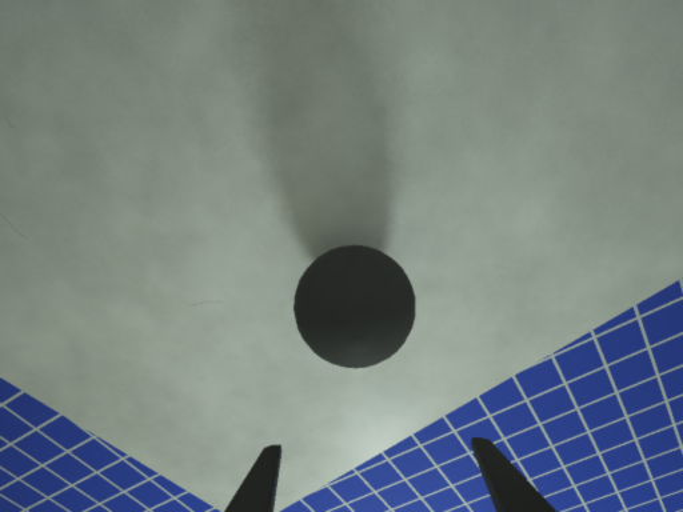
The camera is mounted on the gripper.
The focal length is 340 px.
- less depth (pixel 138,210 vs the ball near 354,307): ball near 354,307
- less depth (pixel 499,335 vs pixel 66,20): pixel 66,20
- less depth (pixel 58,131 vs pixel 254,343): pixel 58,131
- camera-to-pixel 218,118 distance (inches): 6.1
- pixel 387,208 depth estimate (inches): 6.8
